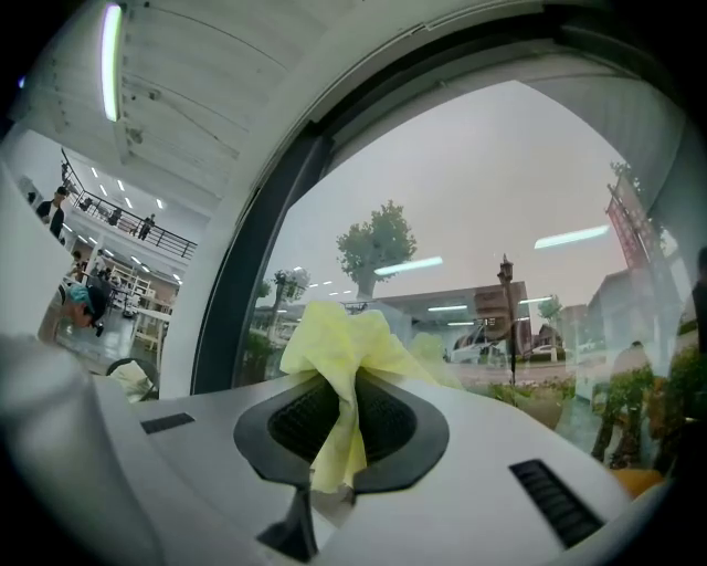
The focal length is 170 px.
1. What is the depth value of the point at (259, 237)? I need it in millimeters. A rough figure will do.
588 mm
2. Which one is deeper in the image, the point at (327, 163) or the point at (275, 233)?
the point at (327, 163)
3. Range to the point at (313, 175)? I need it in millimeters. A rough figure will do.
823 mm
